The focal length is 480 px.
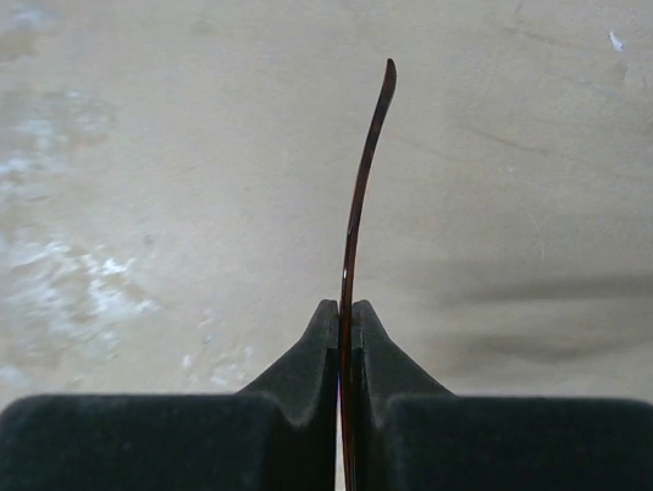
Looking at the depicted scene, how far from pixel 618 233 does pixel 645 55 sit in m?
0.07

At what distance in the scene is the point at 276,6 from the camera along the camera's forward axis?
8.23 inches

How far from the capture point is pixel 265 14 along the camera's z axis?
210mm

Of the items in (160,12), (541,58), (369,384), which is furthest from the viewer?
(160,12)

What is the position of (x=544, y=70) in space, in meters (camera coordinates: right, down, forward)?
(0.090, -0.072, 0.194)

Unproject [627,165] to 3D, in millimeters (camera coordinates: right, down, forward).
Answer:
(124, -33, 191)

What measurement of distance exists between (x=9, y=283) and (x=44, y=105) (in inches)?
3.42

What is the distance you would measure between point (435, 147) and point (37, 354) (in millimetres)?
212

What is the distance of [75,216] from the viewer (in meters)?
0.23

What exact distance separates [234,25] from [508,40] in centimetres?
11.7

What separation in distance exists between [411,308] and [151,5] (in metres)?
0.18

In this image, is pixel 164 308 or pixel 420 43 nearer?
pixel 420 43

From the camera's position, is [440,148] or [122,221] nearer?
[440,148]

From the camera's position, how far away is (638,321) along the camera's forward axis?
19.4 centimetres

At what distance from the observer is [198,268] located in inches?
8.73

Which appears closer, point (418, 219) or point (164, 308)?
point (418, 219)

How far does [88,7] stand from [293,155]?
0.378ft

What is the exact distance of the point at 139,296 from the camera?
0.744 ft

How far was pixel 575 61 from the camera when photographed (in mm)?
192

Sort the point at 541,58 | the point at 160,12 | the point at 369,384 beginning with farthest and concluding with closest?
the point at 160,12 > the point at 541,58 > the point at 369,384

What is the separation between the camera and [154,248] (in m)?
0.22

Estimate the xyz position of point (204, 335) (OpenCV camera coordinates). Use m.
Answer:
(-0.056, 0.042, 0.223)

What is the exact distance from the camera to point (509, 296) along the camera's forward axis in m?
0.20
